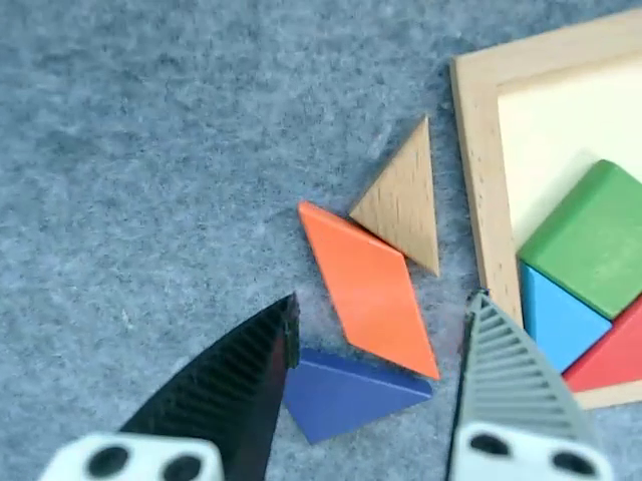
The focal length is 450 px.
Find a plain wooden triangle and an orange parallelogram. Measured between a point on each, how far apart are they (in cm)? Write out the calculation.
Plain wooden triangle: pixel (403, 200), depth ≈ 12.8 cm
Orange parallelogram: pixel (371, 291), depth ≈ 13.9 cm
Offset in the image plane ≈ 2.8 cm
Depth offset = 13.9 - 12.8 = 1.1 cm
Total distance = sqrt(offset in the image plane^2 + depth offset^2) = sqrt(2.8^2 + 1.1^2) = 3.0 cm
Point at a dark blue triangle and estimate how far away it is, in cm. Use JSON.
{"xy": [346, 394], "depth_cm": 15.3}
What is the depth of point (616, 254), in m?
0.131
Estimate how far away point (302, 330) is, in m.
0.156
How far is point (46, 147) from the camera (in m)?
0.137
